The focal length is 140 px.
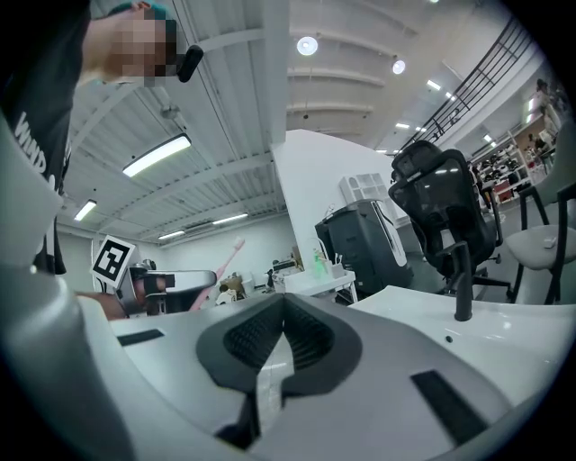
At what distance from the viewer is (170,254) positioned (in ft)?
14.57

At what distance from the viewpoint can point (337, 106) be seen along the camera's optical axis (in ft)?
14.93

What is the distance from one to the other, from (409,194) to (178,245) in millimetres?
6400

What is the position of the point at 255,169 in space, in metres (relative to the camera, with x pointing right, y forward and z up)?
(-0.675, 2.777, 1.250)

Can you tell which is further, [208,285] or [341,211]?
[341,211]

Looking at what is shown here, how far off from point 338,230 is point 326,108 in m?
6.07

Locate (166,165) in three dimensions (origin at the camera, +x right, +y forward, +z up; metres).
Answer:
(-2.059, 1.776, 1.074)

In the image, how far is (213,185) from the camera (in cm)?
284.6

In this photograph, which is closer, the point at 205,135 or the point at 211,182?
the point at 205,135

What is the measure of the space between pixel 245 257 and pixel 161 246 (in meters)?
3.73

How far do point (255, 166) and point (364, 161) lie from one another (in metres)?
2.65

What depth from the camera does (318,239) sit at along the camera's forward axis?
1.65m

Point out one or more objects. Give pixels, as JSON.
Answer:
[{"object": "toothbrush", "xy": [227, 262]}]

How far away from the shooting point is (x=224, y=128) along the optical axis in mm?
1595

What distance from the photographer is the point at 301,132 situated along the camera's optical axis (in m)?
3.14

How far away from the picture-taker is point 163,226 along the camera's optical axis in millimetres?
3800

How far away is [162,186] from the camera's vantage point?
221.1 centimetres
